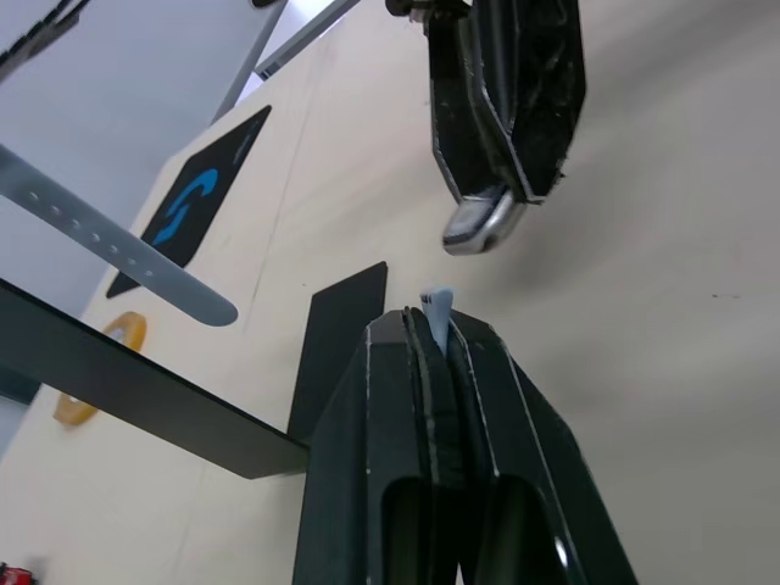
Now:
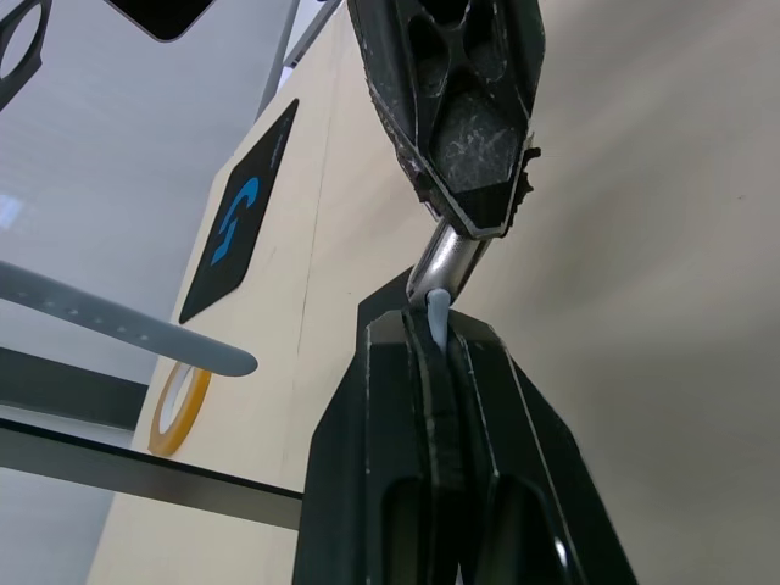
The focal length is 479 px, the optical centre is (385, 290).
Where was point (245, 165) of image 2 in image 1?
[204, 156]
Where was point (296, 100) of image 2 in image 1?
[269, 107]
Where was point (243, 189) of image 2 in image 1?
[198, 178]
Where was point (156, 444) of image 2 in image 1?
[65, 411]
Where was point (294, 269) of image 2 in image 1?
[248, 259]
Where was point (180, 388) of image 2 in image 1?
hidden
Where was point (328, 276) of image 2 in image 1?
[285, 267]
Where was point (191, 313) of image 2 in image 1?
[120, 290]
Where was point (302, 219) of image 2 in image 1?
[263, 215]
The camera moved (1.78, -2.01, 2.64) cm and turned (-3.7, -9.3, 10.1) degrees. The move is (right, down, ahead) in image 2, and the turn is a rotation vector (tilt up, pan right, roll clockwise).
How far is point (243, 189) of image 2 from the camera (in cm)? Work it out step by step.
Same point in image 1: (198, 178)
Lens distortion: small
With the camera's turn undone = (198, 178) rotated by (3.7, 9.3, -10.1) degrees = (262, 178)
Disparity in x = 262 − 243 = 19 px
Pixels from centre = 262 − 385 = -123 px
Depth = (focal length × move right − pixels from centre × move ahead) ÷ disparity = (479 × 1.78 − (-123) × 2.64) ÷ 19 = (852.62 − (-324.72)) ÷ 19 = 1177.34 ÷ 19 = 62.0 cm
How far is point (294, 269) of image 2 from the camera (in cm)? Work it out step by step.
Same point in image 1: (248, 259)
Lens distortion: small
With the camera's turn undone = (248, 259) rotated by (3.7, 9.3, -10.1) degrees = (322, 247)
Disparity in x = 322 − 294 = 28 px
Pixels from centre = 322 − 385 = -63 px
Depth = (focal length × move right − pixels from centre × move ahead) ÷ disparity = (479 × 1.78 − (-63) × 2.64) ÷ 28 = (852.62 − (-166.32)) ÷ 28 = 1018.94 ÷ 28 = 36.4 cm
